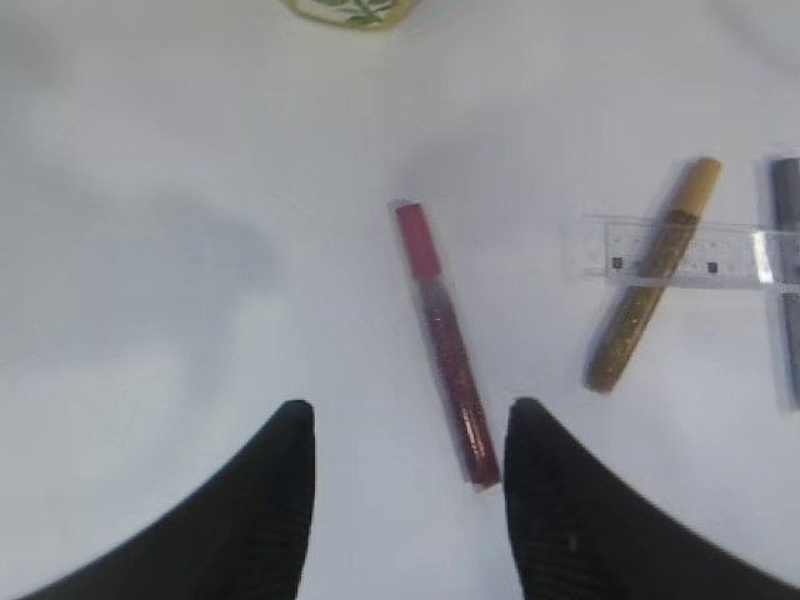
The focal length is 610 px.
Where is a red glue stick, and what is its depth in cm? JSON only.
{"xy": [446, 344], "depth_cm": 26.7}
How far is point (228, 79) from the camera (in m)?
0.263
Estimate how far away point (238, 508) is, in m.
0.080
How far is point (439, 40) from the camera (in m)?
0.283
